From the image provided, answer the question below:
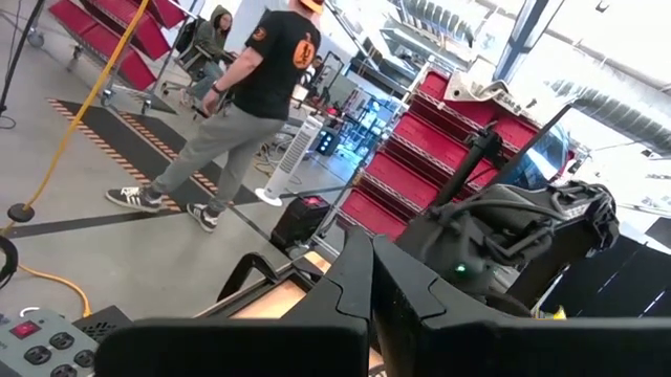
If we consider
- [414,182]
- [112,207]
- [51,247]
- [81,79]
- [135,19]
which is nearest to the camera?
[135,19]

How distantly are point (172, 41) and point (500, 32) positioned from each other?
11.070 feet

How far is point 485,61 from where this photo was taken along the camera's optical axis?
3859 millimetres

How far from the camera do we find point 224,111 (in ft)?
5.697

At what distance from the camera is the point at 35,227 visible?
1.456 m

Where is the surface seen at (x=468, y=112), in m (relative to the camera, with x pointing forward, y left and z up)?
(2.240, -0.859, 0.526)

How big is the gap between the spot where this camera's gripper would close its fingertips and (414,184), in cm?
239.2

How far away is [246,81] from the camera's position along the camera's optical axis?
1.655m

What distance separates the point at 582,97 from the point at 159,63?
13.643 ft

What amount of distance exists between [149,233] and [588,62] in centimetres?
412.4

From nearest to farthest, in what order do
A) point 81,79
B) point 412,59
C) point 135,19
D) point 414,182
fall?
point 135,19 → point 414,182 → point 81,79 → point 412,59

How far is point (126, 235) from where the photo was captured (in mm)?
1736

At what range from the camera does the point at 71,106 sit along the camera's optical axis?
2558mm

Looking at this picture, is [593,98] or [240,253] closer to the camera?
[240,253]

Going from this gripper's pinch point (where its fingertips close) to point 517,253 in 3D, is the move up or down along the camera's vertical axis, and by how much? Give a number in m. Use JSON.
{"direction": "down", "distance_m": 0.041}

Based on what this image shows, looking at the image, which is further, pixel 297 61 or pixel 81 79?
pixel 81 79

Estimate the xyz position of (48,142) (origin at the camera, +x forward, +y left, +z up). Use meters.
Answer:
(2.011, 1.735, 0.294)

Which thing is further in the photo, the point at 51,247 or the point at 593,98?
the point at 593,98

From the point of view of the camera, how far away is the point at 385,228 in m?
2.474

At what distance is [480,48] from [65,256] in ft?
13.429

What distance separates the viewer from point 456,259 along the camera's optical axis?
29.5cm

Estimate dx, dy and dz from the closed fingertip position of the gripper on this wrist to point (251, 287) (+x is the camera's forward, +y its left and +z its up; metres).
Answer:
(0.452, 0.154, -0.139)

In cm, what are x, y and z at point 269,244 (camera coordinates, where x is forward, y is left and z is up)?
(251.9, 50.6, -39.0)

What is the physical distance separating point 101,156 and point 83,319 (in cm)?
196.8

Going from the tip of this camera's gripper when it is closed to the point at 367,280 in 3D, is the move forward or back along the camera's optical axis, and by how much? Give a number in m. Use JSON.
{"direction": "back", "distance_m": 0.037}

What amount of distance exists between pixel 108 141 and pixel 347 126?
10.536ft

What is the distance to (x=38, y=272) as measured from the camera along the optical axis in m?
1.279
